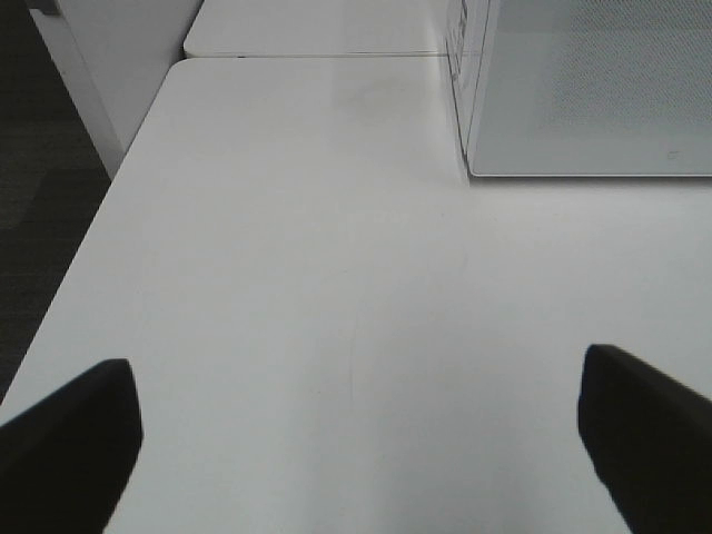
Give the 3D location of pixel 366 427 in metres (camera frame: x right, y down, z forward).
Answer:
(0.008, 0.124, 0.370)

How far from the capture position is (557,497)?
338 mm

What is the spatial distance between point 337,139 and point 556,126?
0.224 metres

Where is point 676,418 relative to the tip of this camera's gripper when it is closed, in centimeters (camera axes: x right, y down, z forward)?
(5.2, -0.4, -3.2)

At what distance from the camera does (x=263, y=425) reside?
0.373 meters

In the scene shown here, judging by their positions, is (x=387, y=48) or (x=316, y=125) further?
(x=387, y=48)

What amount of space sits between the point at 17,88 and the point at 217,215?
1.947 metres

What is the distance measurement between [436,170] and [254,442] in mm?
316

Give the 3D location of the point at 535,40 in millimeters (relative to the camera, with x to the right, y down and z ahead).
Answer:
(139, -154, 423)

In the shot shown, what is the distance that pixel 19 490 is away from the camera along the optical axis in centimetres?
8.1

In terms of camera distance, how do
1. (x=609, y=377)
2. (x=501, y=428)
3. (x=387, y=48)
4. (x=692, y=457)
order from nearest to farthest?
(x=692, y=457) < (x=609, y=377) < (x=501, y=428) < (x=387, y=48)

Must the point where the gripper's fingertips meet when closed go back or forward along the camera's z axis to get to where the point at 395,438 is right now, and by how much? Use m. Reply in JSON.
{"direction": "forward", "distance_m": 0.244}

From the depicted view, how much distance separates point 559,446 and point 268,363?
20.6 cm

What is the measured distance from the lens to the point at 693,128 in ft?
1.580

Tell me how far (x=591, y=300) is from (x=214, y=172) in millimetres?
370

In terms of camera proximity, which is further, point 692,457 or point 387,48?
point 387,48

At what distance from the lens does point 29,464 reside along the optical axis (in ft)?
0.273

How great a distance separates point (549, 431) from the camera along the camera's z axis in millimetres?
367

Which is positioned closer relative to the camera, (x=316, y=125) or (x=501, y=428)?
(x=501, y=428)

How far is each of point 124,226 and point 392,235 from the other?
0.807ft

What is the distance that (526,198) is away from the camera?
520 millimetres

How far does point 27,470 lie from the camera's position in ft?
0.271

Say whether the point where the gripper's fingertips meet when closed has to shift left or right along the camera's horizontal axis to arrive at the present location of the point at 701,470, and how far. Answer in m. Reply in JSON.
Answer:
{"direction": "right", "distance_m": 0.052}

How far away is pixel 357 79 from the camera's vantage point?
0.671 metres

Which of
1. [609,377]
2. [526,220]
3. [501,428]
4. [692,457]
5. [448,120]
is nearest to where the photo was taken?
[692,457]

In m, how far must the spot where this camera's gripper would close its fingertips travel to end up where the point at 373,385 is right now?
0.280

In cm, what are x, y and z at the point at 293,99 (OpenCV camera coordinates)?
(-7.1, -16.8, 64.6)
